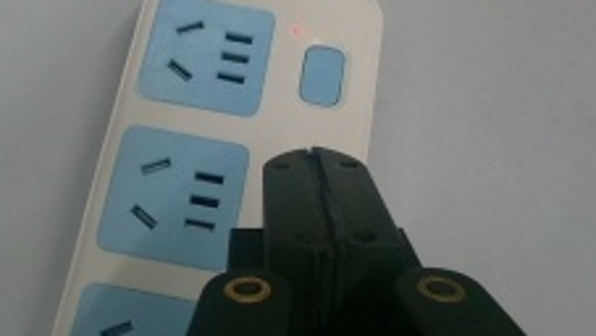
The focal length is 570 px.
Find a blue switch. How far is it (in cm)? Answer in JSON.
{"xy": [324, 74], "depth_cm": 16.2}
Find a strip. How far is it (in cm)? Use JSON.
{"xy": [192, 108], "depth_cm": 15.6}
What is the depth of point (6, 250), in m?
0.17
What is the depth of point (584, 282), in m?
0.18
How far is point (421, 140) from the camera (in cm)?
18.8
